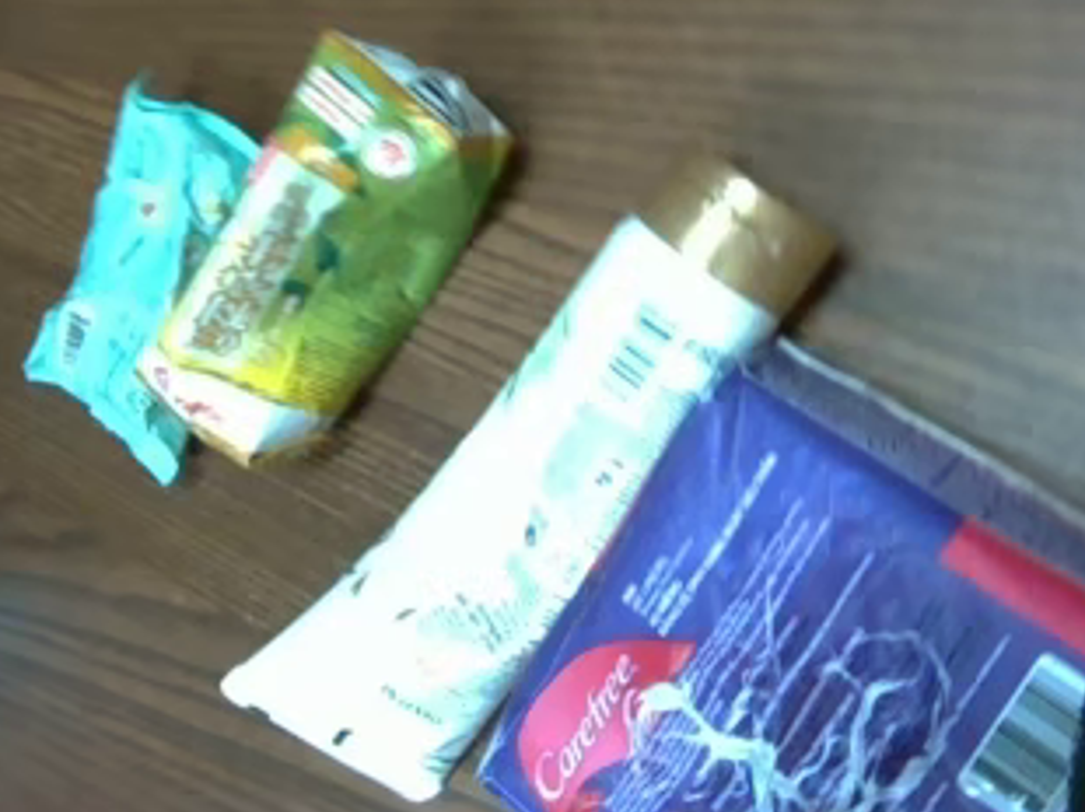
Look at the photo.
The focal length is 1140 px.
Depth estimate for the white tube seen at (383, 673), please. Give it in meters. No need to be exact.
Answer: 0.31m
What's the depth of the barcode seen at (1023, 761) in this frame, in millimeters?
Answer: 224mm
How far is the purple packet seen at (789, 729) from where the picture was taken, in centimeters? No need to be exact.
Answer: 24cm
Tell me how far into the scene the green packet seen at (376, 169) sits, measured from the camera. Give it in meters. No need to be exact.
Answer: 0.32m
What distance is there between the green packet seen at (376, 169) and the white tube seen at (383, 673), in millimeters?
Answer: 140mm
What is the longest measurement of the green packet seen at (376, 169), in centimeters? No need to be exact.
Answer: 13cm
